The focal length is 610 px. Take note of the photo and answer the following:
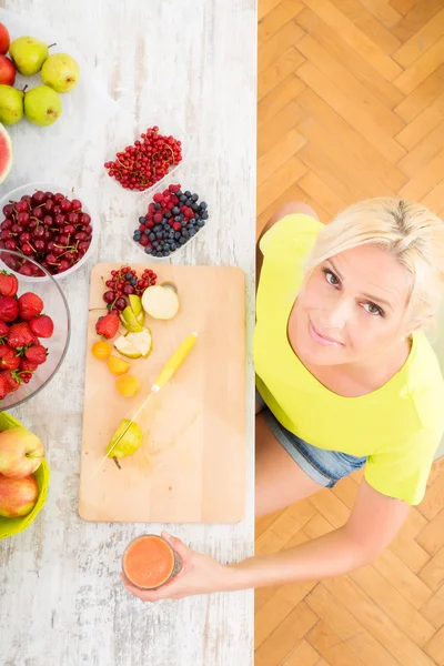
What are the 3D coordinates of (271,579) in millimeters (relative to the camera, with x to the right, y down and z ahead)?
(87, 434, 1078)

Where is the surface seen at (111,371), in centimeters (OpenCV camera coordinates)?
(-20, 7, 111)

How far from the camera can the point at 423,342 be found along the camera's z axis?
43.2 inches

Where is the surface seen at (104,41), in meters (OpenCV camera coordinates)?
(-0.24, -0.59, 1.25)

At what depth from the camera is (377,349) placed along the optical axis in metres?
0.99

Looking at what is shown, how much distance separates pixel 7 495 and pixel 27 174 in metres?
0.62

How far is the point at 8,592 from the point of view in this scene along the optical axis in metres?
1.04

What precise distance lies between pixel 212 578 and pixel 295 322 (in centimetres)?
47

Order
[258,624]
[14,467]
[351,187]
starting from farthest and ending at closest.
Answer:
[351,187] > [258,624] > [14,467]

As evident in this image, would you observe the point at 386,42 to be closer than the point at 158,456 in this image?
No

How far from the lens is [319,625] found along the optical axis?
1788 mm

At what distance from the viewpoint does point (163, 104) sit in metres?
1.24

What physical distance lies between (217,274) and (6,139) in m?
0.46

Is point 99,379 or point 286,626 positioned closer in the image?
point 99,379

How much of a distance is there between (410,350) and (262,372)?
28cm

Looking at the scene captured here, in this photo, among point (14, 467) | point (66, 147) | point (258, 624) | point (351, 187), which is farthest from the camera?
point (351, 187)

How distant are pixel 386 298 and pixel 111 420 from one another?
0.52 metres

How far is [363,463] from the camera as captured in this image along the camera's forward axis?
1.36 m

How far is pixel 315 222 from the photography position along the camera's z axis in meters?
1.24

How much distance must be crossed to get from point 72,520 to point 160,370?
0.30 meters

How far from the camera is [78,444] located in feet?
3.59

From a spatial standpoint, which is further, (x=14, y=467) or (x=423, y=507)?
(x=423, y=507)

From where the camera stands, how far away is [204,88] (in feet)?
4.09
